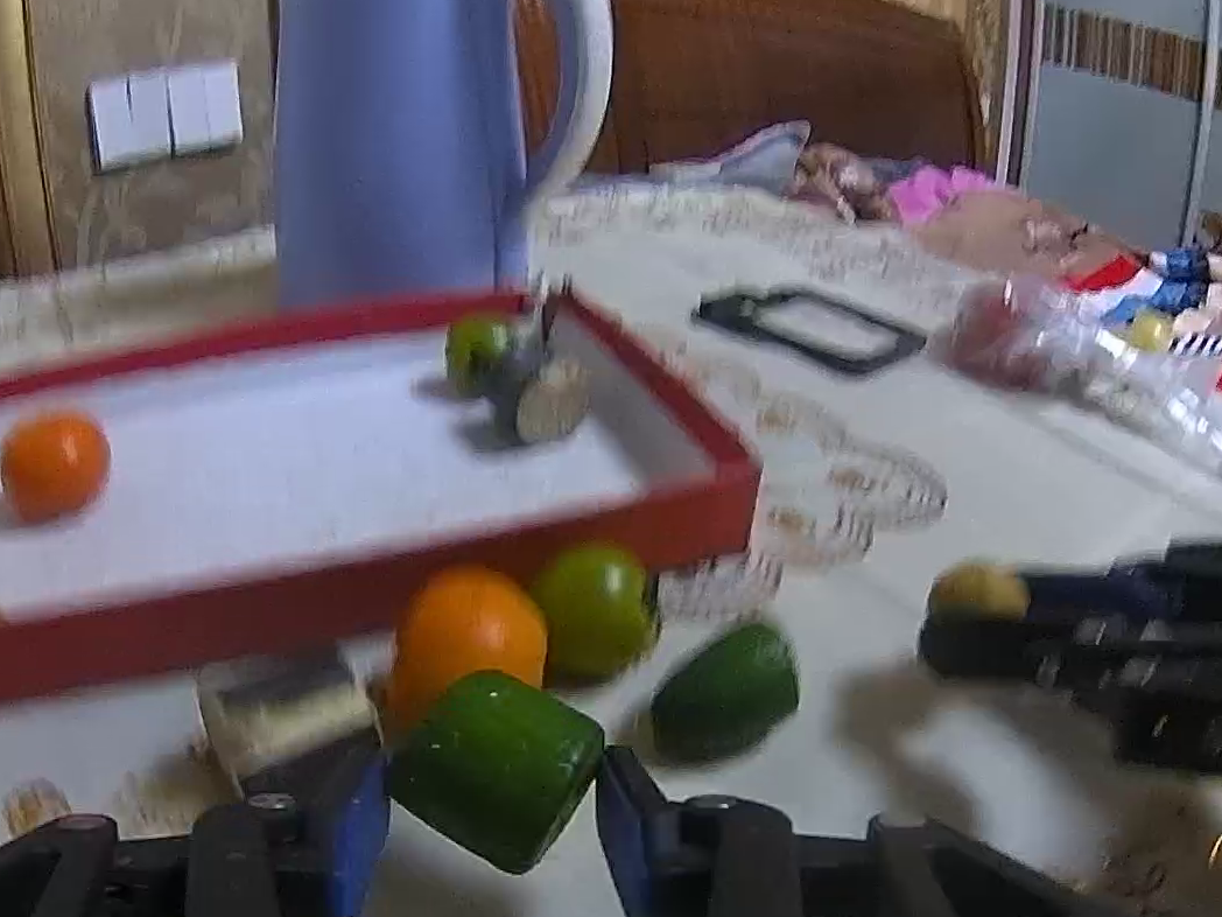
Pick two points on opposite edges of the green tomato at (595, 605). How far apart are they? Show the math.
Actual size ≈ 3.6 cm
Edges: (581, 545), (612, 675)
Size in the image = sqrt((612 - 581)^2 + (675 - 545)^2) = 134 px
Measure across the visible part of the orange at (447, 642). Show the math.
Actual size ≈ 3.7 cm
Edges: (394, 660), (541, 612)
Size in the image = sqrt((541 - 394)^2 + (660 - 612)^2) = 155 px
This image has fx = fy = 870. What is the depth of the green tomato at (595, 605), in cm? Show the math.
Depth = focal length * actual size / size in the image = 870 * 3.6 / 134 = 23.4 cm
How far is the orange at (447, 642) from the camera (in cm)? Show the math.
Depth = focal length * actual size / size in the image = 870 * 3.7 / 155 = 20.8 cm
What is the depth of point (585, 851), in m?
0.191
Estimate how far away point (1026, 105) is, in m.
2.626
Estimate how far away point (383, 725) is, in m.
0.207
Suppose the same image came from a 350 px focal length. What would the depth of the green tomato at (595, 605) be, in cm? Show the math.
Depth = focal length * actual size / size in the image = 350 * 3.6 / 134 = 9.4 cm
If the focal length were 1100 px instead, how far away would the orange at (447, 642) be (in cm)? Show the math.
Depth = focal length * actual size / size in the image = 1100 * 3.7 / 155 = 26.3 cm
